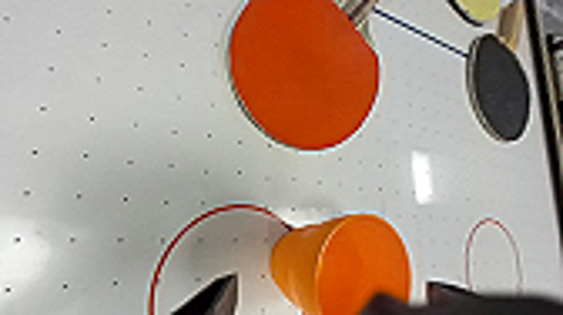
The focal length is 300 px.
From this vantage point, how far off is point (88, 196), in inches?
7.5in
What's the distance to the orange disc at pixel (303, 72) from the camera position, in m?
0.278m
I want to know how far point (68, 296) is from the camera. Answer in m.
0.178m
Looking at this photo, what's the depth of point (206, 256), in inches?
8.6in
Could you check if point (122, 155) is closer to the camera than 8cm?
no
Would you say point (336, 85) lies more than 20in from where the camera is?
no
